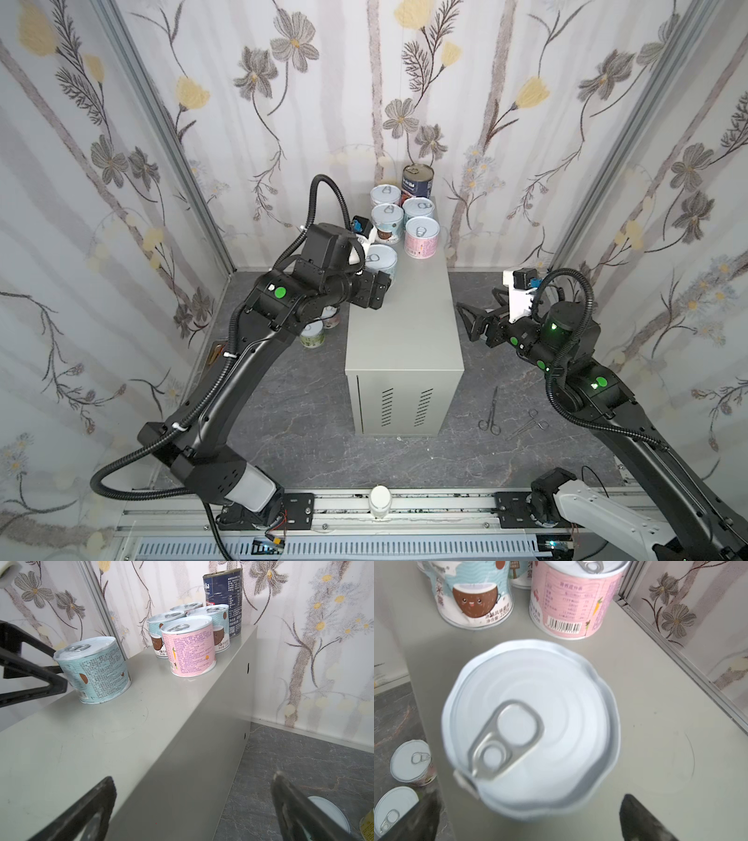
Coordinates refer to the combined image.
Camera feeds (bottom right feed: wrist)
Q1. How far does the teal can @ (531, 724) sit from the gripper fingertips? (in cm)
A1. ~3.5 centimeters.

